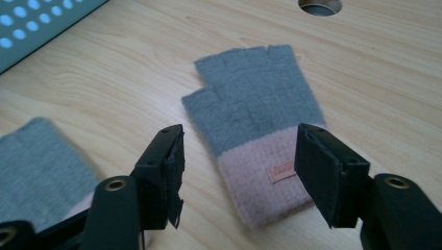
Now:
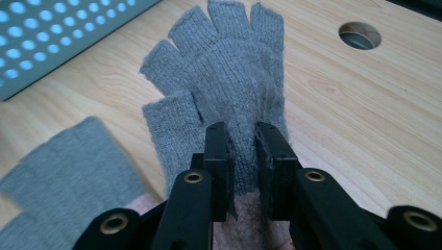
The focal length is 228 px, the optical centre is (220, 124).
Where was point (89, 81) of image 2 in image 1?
[36, 83]
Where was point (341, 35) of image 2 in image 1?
[302, 8]
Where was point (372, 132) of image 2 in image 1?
[345, 92]
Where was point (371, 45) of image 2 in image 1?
[332, 12]
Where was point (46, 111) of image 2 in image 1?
out of view
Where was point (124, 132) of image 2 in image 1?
[75, 128]
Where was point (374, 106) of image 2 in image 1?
[343, 67]
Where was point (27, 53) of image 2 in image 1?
out of view
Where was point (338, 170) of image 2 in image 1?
hidden
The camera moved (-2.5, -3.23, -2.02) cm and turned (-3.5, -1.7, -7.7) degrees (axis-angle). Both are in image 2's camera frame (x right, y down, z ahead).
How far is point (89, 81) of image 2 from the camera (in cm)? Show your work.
In image 1: (36, 83)
Lens distortion: small
Without the rotation = (36, 83) rotated by (3.5, 1.7, 7.7) degrees = (52, 46)
Parallax in x = 52 − 89 = -37 px
Pixels from centre = 52 − 220 = -168 px
Depth = (focal length × move right − pixels from centre × move ahead) / parallax = (228 × (-2.5) − (-168) × (-2.02)) / (-37) = (-570 − 339.36) / (-37) = -909.36 / (-37) = 24.6 cm
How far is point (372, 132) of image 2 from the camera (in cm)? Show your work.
In image 1: (345, 92)
Lens distortion: small
Without the rotation = (345, 92) rotated by (3.5, 1.7, 7.7) degrees = (359, 95)
Parallax in y = 95 − 132 = -37 px
Pixels from centre = 95 − 124 = -29 px
Depth = (focal length × move down − pixels from centre × move ahead) / parallax = (228 × (-3.23) − (-29) × (-2.02)) / (-37) = (-736.44 − 58.58) / (-37) = -795.02 / (-37) = 21.5 cm
